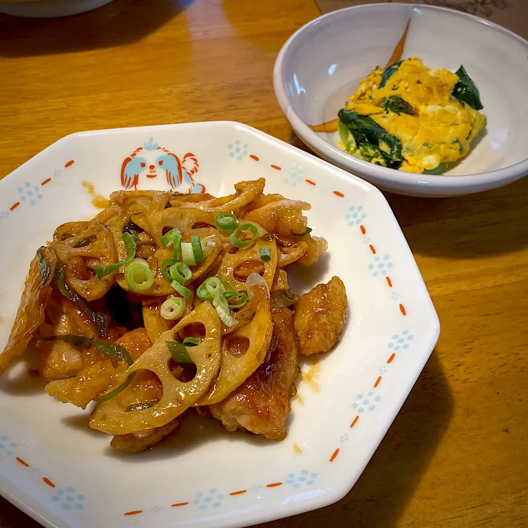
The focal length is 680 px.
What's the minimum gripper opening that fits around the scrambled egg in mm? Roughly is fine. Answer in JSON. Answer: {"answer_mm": 88}
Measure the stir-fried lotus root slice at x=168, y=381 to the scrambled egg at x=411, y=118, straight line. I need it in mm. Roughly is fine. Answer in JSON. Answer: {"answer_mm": 230}
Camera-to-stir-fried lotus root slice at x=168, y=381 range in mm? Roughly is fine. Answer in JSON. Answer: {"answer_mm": 267}
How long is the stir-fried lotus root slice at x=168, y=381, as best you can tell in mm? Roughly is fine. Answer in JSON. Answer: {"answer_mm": 61}
